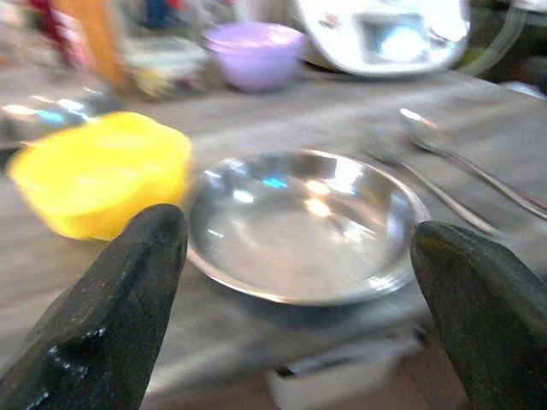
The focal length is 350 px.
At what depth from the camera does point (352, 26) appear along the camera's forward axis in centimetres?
56.1

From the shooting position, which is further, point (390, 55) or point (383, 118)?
point (390, 55)

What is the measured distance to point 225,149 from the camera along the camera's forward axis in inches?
14.34

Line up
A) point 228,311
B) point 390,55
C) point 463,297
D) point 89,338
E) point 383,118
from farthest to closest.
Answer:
1. point 390,55
2. point 383,118
3. point 228,311
4. point 463,297
5. point 89,338

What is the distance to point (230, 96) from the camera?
1.674 feet

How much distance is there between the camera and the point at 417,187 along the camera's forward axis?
0.977ft

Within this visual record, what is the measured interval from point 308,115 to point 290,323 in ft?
1.046

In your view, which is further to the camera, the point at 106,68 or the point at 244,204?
the point at 106,68

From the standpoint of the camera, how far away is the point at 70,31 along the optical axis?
41.3 cm

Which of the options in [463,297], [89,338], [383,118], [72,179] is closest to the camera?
[89,338]

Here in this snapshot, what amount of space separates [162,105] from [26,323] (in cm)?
35.5

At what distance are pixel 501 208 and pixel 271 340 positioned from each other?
217 mm

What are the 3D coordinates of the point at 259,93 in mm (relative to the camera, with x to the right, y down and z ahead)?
(-26, -166, 520)

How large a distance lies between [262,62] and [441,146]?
0.261m

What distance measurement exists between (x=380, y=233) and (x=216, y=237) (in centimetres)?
11.0

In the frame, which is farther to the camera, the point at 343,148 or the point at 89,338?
the point at 343,148

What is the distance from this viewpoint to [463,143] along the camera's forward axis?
0.378 meters

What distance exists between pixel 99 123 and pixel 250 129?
0.585 feet

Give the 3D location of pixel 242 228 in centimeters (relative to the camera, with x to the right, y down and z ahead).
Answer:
(-2.4, 1.7, 24.3)

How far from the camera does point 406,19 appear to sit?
58.5cm

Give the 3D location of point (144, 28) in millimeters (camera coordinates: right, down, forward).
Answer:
(-237, -317, 624)

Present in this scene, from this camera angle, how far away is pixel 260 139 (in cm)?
38.7

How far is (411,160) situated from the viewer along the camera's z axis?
343 mm
